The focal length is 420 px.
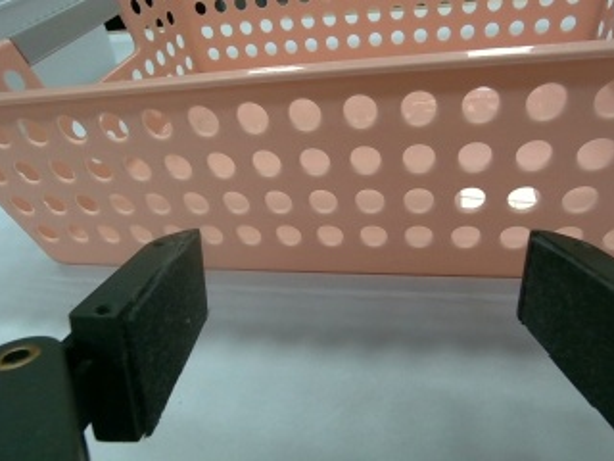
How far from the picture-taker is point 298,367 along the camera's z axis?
137 mm

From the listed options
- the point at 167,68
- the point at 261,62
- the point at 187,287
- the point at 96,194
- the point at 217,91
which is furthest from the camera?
the point at 261,62

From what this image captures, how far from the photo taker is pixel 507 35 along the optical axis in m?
0.258

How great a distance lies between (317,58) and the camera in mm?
298

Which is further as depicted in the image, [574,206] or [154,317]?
[574,206]

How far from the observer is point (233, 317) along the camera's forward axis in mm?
158

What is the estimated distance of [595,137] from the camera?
0.100 metres

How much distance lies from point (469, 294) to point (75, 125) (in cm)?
16.1

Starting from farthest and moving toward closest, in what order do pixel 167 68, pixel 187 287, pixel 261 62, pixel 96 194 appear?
pixel 261 62, pixel 167 68, pixel 96 194, pixel 187 287

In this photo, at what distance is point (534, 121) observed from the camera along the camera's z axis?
0.101m

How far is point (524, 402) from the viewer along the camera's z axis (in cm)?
11.5

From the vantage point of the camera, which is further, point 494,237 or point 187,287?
point 494,237

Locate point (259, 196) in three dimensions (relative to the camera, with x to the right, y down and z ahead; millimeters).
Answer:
(-15, -11, 138)

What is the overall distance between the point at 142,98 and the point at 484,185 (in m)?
0.100

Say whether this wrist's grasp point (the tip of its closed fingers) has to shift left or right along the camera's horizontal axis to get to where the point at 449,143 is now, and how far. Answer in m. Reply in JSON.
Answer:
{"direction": "right", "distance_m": 0.024}

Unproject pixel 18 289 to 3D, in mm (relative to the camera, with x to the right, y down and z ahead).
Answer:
(-128, 26, 191)

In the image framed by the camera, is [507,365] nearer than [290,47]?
Yes

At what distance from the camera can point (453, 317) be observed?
13.9 centimetres

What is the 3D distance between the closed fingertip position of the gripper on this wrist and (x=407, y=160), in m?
0.032

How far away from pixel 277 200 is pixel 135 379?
79 millimetres

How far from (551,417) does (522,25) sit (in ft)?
0.785

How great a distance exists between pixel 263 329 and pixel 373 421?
0.051m

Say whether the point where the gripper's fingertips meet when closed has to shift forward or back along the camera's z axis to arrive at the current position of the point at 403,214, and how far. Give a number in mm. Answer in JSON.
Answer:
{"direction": "forward", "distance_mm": 20}

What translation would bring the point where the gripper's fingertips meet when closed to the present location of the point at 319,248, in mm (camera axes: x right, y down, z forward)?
(-10, -2, 40)

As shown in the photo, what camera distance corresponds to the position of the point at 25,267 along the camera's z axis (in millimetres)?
200

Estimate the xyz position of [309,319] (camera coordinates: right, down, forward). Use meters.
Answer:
(0.001, 0.032, 0.151)
